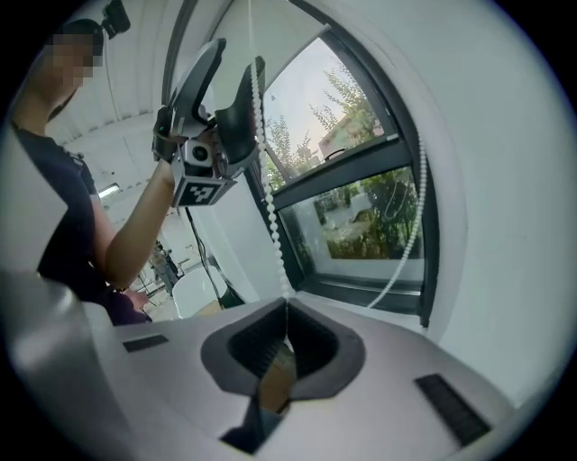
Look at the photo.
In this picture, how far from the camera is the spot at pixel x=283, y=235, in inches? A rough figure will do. Approx. 34 inches.
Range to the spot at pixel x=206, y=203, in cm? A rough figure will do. Approx. 17 centimeters.
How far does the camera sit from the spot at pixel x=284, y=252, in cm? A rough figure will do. Approx. 87 centimeters.
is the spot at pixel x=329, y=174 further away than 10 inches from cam Yes.
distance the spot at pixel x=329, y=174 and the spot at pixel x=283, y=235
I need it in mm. Approx. 511 millimeters.
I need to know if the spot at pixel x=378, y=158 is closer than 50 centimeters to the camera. Yes.
